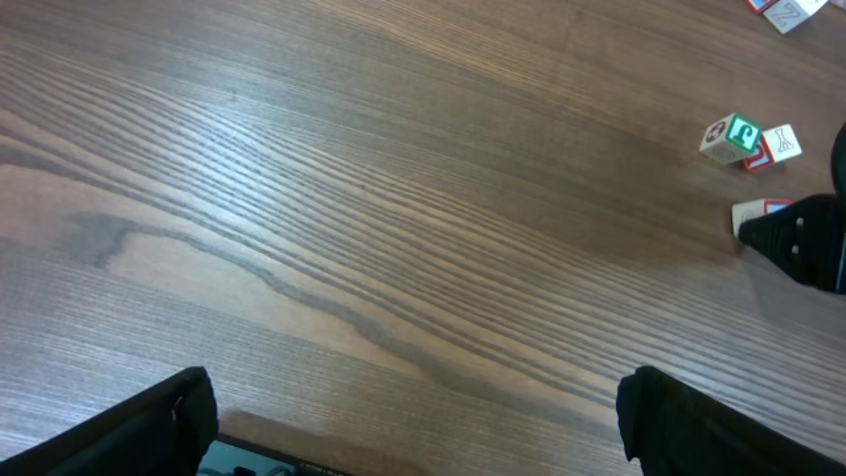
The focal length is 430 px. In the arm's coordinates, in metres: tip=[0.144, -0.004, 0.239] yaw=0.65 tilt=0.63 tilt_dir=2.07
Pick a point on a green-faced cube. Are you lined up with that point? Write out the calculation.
Green-faced cube: pixel (732, 134)
Spot straight below the gripper: (388, 334)
Gap right in the image ≈ 0.292 m
Gap up in the image ≈ 0.170 m
Image right, in the arm's axes = (cos(yaw), sin(yaw)) = (cos(0.65), sin(0.65)) = (0.796, 0.605)
Image up, in the arm's axes = (-sin(yaw), cos(yaw)) = (-0.605, 0.796)
Move = gap right × image right + gap up × image up = 0.292 × (0.796, 0.605) + 0.170 × (-0.605, 0.796) = (0.130, 0.312) m
Target = tip + move = (0.144, -0.004) + (0.130, 0.312) = (0.274, 0.308) m
Length of the move = √(0.130² + 0.312²) = 0.338 m
Lined up (within 0.02 m)? 0.338 ≥ 0.02, so no
